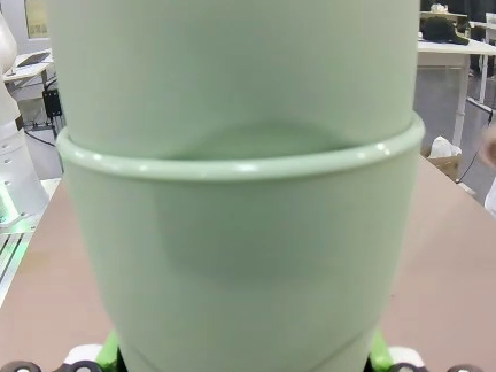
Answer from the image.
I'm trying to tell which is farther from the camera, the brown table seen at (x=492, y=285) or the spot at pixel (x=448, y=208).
The spot at pixel (x=448, y=208).

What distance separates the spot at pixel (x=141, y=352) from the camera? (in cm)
About 8.1 centimeters.

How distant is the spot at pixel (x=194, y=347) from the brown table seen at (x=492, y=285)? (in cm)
About 40.7 centimeters.

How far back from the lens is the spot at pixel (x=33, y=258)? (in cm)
About 44.9 centimeters.

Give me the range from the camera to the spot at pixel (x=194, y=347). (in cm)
About 7.4 centimeters.

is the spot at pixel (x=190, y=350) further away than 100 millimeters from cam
No.

